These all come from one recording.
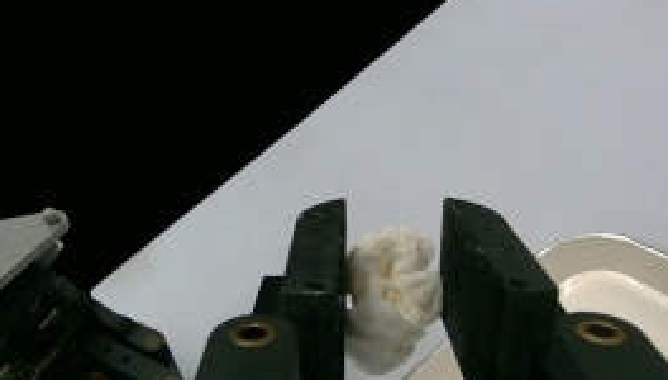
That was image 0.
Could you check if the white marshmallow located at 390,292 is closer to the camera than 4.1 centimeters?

Nope

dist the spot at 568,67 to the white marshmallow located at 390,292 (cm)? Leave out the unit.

33.6

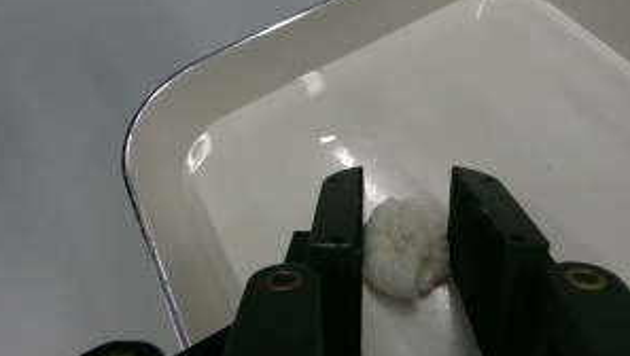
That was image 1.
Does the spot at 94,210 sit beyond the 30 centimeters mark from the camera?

Nope

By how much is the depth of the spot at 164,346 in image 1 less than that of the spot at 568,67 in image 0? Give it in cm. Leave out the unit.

25.8

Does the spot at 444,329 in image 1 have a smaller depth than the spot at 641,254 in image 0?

Yep

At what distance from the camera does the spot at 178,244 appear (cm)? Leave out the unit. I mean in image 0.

48.8

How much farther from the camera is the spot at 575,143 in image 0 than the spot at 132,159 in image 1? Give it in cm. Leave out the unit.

19.1

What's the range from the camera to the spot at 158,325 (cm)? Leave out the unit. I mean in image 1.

11.8

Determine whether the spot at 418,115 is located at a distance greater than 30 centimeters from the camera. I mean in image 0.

Yep

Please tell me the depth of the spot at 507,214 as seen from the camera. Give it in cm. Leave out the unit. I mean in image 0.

30.2

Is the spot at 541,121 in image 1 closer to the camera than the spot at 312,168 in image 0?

Yep

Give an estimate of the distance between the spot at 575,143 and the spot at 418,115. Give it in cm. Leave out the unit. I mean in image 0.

13.9

